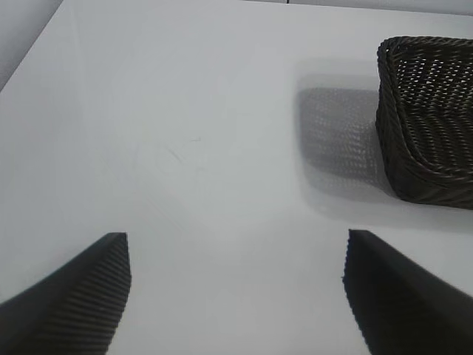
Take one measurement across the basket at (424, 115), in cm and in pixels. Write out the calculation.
Real span ≈ 18.8 cm
Opposite edges: (424, 37), (424, 203)
Span in pixels = 203 - 37 = 166 px
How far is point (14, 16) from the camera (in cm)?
55.3
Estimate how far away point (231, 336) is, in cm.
32.7
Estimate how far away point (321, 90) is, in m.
0.53
